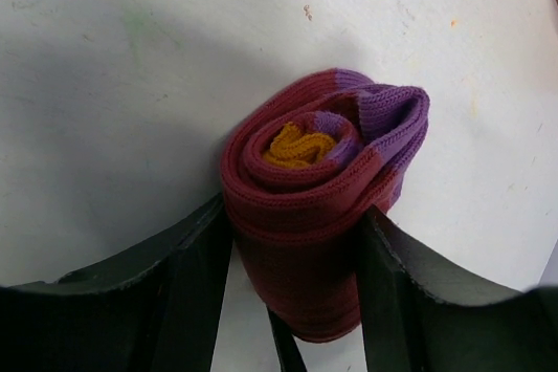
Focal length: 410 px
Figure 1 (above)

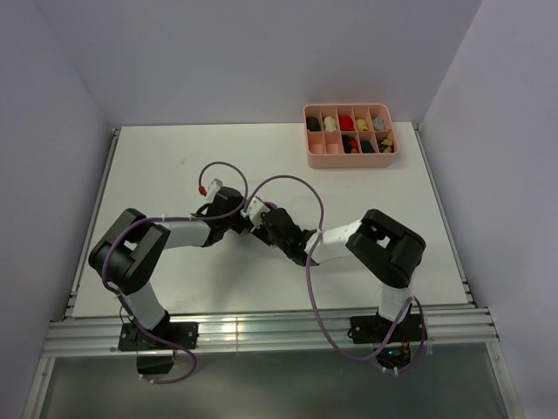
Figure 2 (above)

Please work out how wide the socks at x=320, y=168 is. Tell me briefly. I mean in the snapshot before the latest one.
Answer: Approximately 48 mm.
